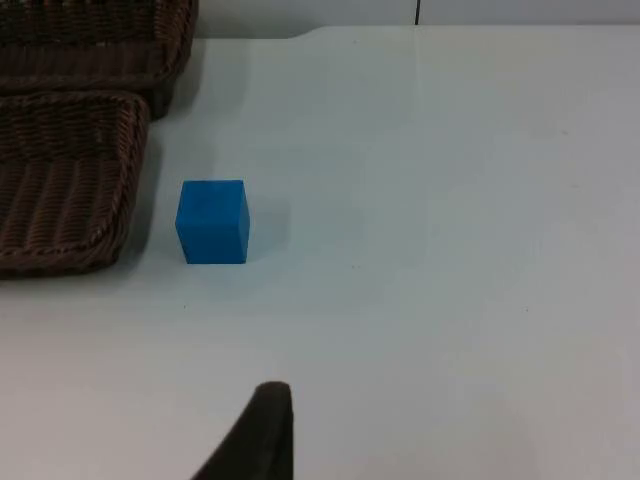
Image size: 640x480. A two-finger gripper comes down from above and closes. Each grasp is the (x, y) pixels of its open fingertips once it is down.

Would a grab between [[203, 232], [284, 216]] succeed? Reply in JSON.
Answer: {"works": false, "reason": "finger_hits_object"}

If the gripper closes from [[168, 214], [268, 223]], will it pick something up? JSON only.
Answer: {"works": true}

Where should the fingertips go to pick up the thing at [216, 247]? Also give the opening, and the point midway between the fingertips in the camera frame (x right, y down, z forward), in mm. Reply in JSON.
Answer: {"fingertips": [[173, 227], [259, 227]], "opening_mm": 71, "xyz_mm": [-84, -24, 503]}

